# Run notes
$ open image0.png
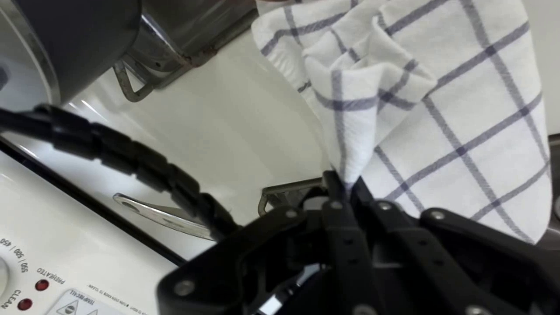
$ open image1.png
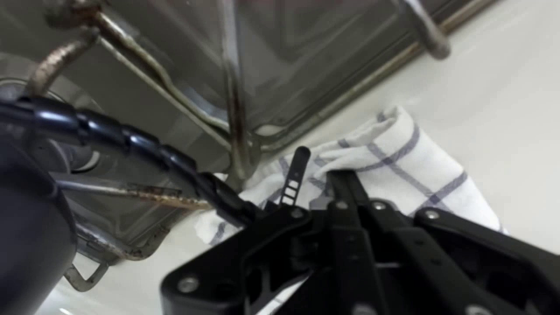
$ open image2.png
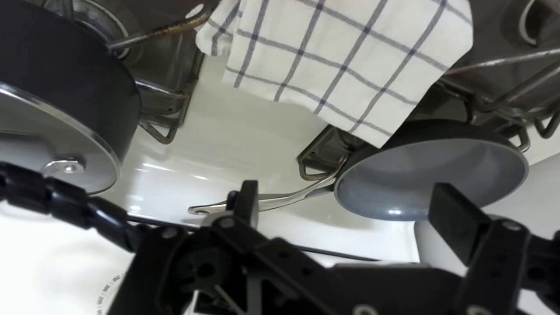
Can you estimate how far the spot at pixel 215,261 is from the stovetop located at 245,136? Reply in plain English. The distance of the stovetop located at 245,136 from the spot at pixel 215,261 is about 34.0 cm.
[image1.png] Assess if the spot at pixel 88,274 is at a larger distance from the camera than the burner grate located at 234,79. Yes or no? Yes.
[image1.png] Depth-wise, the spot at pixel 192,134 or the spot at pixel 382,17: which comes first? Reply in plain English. Depth-wise, of the spot at pixel 192,134 and the spot at pixel 382,17, the nearer is the spot at pixel 382,17.
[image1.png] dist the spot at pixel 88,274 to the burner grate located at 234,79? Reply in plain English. The real-world distance between the spot at pixel 88,274 and the burner grate located at 234,79 is approximately 26.6 cm.
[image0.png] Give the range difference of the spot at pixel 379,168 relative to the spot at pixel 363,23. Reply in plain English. The extra depth of the spot at pixel 379,168 over the spot at pixel 363,23 is 2.8 cm.
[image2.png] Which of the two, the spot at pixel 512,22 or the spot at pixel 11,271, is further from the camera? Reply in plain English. Between the spot at pixel 512,22 and the spot at pixel 11,271, the greater distance from the camera belongs to the spot at pixel 11,271.
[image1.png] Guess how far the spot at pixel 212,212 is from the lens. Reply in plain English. Relative to the camera, the spot at pixel 212,212 sits at a depth of 17.7 cm.
